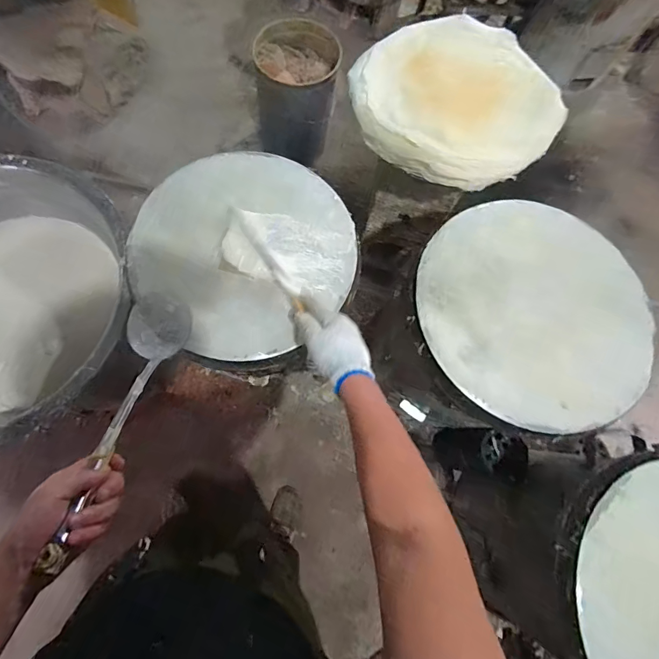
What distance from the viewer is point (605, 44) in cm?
141.6

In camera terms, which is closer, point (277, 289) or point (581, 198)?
point (277, 289)

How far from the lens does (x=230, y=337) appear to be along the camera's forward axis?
0.652 m

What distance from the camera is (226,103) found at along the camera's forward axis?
1727mm

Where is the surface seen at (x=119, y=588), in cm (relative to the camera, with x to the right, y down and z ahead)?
(-24.9, 29.7, 49.8)

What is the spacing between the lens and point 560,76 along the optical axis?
1.552 metres

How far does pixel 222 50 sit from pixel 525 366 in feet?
7.384

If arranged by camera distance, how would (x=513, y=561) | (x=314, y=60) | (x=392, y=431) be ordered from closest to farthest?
(x=392, y=431), (x=513, y=561), (x=314, y=60)

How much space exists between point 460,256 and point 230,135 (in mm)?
1440

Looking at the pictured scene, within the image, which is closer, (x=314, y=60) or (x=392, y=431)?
(x=392, y=431)

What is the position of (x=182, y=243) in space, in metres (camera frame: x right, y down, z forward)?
(-0.252, -0.150, 0.656)

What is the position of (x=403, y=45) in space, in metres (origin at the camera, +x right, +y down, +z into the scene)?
(0.151, -0.582, 0.762)

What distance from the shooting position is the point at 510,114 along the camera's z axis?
0.726 meters

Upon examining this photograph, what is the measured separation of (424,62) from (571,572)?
2.912 feet

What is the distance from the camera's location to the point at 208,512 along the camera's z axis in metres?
1.346

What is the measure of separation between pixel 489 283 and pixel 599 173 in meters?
1.777

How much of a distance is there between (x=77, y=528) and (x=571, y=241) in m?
0.812

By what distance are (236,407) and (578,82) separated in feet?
5.975

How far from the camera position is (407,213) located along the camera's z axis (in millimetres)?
1058

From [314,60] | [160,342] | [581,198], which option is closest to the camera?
[160,342]

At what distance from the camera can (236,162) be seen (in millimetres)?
693

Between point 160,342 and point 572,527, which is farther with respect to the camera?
point 572,527

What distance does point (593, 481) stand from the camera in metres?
0.671
